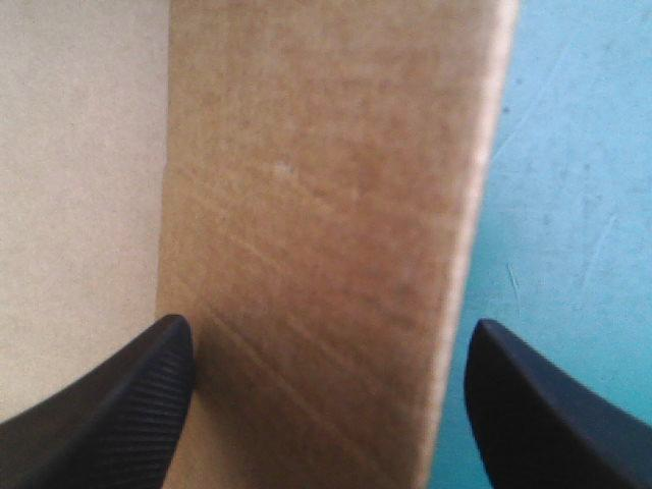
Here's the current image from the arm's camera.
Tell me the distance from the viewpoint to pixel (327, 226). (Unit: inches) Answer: 3.2
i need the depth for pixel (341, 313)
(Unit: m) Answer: 0.080
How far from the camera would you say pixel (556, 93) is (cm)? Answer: 15.8
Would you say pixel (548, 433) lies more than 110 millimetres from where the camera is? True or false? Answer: false
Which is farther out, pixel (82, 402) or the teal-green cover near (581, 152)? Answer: teal-green cover near (581, 152)
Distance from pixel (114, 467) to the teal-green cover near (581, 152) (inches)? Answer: 6.0
